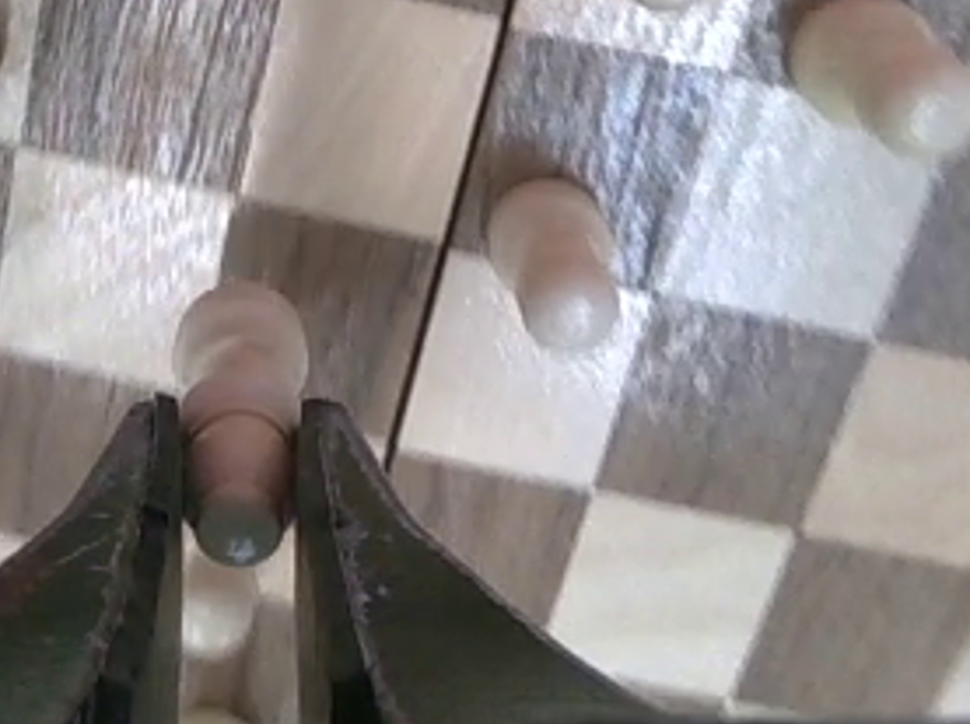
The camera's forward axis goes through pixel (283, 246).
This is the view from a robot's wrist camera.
**Question:** Measured from the camera, what are the coordinates of the pale tan pawn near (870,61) along x forward, y left, z up? Please use m.
**Answer:** [0.152, -0.065, 0.021]

